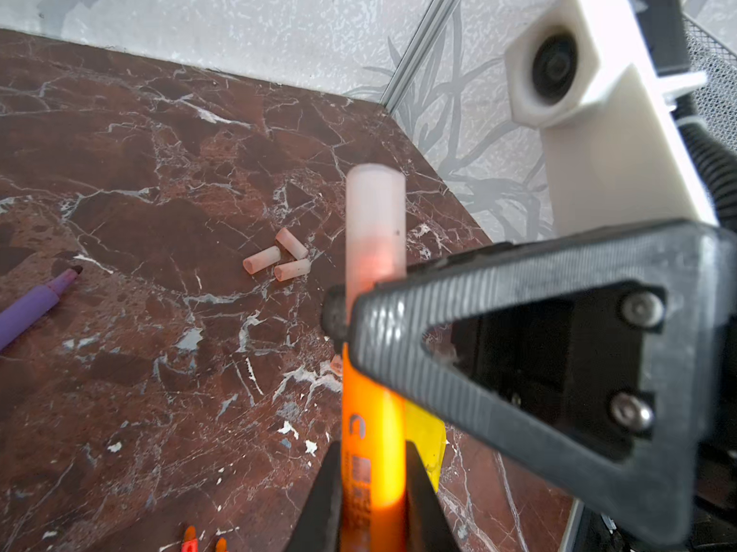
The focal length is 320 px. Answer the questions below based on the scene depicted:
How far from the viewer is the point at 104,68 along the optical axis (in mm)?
373

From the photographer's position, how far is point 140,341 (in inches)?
9.47

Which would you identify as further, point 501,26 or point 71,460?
point 501,26

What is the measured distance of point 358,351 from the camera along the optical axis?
68mm

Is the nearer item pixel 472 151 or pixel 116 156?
pixel 116 156

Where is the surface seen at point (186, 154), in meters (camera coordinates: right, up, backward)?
(-0.202, 0.126, -0.364)

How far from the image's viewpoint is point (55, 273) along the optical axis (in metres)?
0.24

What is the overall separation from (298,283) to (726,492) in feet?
1.03

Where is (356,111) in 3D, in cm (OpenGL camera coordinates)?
(-2.3, 31.3, -65.7)

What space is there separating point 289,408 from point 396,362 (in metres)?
0.23

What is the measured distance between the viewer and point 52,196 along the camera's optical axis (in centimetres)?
26.7

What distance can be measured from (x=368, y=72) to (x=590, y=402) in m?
0.78

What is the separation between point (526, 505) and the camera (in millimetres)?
331

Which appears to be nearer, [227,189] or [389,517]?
[389,517]

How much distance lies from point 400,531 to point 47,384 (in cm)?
24.7

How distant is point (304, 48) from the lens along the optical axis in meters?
0.58

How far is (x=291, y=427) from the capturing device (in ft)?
0.85
